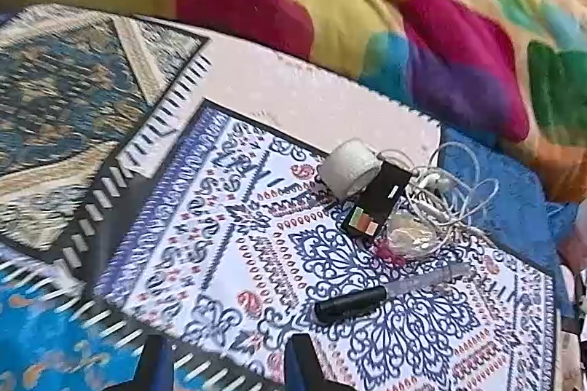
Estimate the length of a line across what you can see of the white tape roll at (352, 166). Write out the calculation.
True size ≈ 4.0 cm
Opposite edges: (329, 189), (370, 147)
Apparent size = √((370 - 329)² + (189 - 147)²) = 59 px
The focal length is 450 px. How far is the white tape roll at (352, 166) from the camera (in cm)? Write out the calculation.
Depth = focal length × true size / apparent size = 450 × 4.0 / 59 = 30.5 cm
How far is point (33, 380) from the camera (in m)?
0.21
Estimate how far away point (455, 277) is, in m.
0.29
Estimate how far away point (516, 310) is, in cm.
29.1
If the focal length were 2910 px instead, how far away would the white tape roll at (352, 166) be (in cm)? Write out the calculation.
Depth = focal length × true size / apparent size = 2910 × 4.0 / 59 = 197.3 cm
